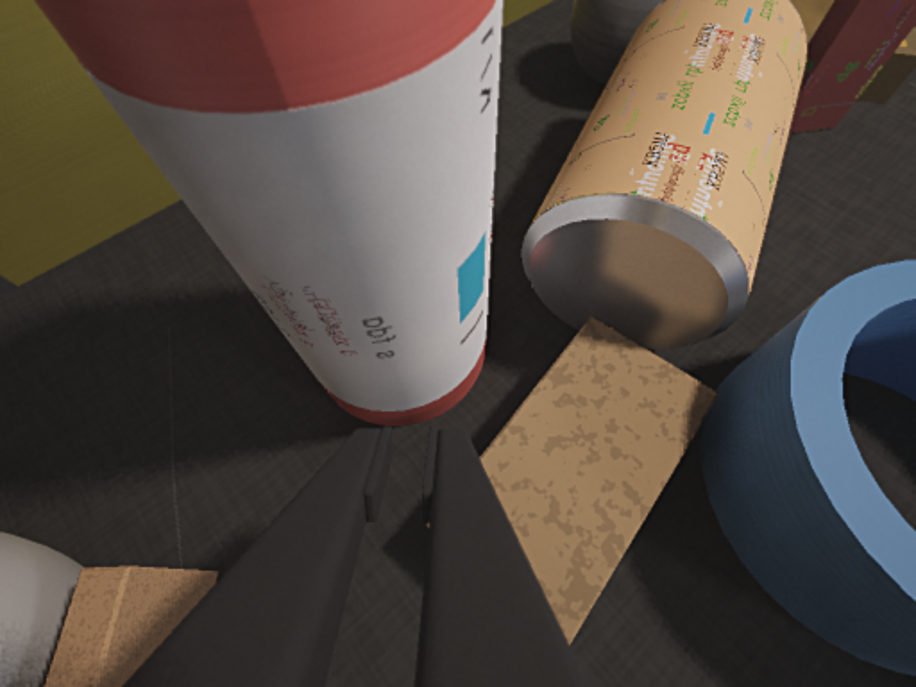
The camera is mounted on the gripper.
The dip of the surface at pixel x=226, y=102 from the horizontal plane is 90 deg.
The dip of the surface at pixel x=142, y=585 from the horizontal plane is 90 deg.
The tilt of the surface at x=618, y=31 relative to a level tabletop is 75 deg.
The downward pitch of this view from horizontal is 62 deg.
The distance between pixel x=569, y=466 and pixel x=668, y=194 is 7 cm.
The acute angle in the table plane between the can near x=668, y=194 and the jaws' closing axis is 64 deg.
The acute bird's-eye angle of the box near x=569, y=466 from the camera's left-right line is 51 deg.
